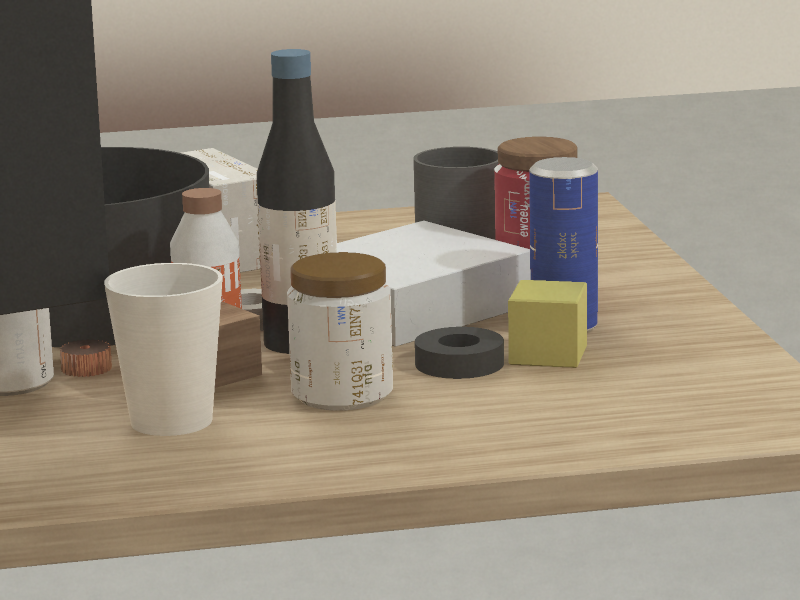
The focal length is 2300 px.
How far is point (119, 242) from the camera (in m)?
1.79
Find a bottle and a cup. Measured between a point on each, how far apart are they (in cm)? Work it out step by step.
Bottle: pixel (291, 191), depth ≈ 174.5 cm
Cup: pixel (167, 343), depth ≈ 159.1 cm
Offset in the image plane ≈ 13.7 cm
Depth offset = 174.5 − 159.1 = 15.4 cm
Straight-line distance = √(offset in the image plane² + depth offset²) = √(13.7² + 15.4²) = 20.6 cm
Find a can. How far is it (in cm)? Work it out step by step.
Pixel: (565, 225)
Edges: (530, 245), (597, 245)
Span in pixels = 597 − 530 = 67 px
Real span ≈ 5.2 cm
Distance from the camera = focal length × real span / span in pixels = 2300 × 5.2 / 67 = 178.5 cm
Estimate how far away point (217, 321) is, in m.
1.62
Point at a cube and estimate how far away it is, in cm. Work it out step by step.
Pixel: (547, 323)
Edges: (547, 281), (547, 366)
Span in pixels = 366 − 281 = 85 px
Real span ≈ 6.8 cm
Distance from the camera = focal length × real span / span in pixels = 2300 × 6.8 / 85 = 184.0 cm
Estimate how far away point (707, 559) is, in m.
3.51
